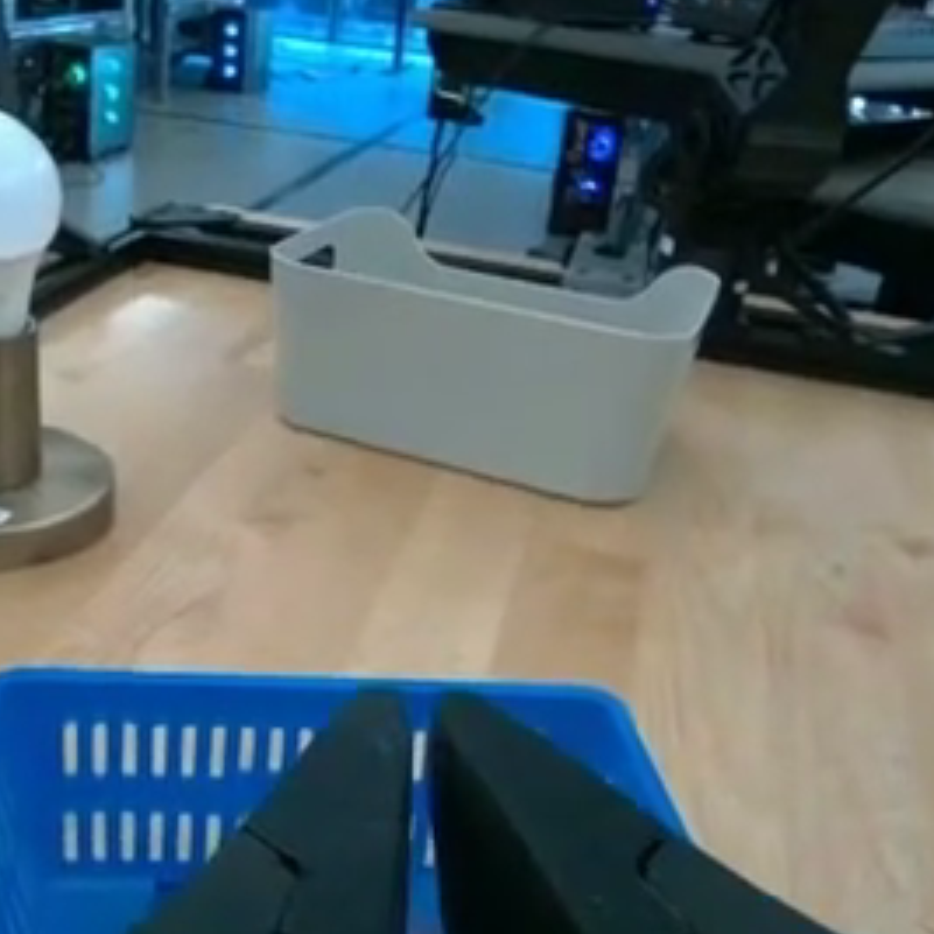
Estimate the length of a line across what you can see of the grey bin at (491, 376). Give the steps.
Physical span ≈ 18.0 cm
Edges: (279, 315), (678, 392)
Span in the image = sqrt((678 - 279)^2 + (392 - 315)^2) = 406 px
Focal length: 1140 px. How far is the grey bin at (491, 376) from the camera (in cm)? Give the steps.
Distance = focal length * physical span / span in the image = 1140 * 18.0 / 406 = 50.5 cm
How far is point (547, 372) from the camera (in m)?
0.48
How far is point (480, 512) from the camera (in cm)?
49.3
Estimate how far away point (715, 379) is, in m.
0.67
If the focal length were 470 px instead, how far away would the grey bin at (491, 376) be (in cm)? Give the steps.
Distance = focal length * physical span / span in the image = 470 * 18.0 / 406 = 20.8 cm
